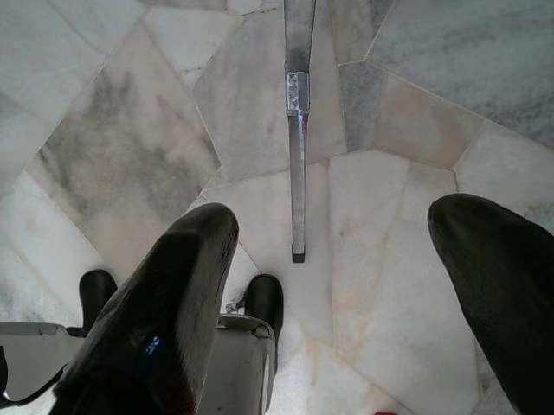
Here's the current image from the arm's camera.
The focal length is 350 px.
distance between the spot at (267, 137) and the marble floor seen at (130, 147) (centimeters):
26.4
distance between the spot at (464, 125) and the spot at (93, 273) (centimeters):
73.8
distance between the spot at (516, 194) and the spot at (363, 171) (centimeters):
28.0
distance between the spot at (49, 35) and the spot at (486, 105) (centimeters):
85.2
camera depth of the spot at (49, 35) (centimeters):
68.9
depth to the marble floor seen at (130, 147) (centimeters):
66.8
